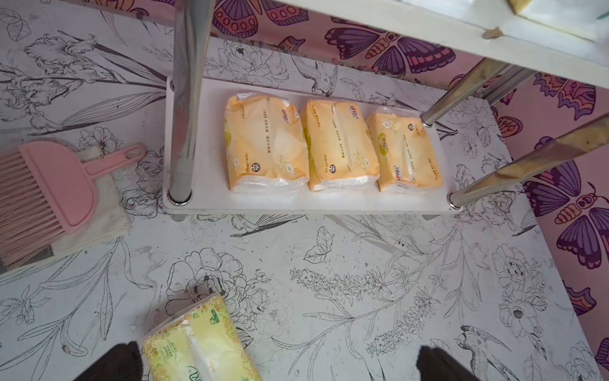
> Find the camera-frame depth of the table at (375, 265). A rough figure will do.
Approx. 20 inches
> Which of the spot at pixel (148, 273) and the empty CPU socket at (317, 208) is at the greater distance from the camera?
I can't see the empty CPU socket here.
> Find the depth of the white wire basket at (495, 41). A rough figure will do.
I can't tell, because I don't see any white wire basket.
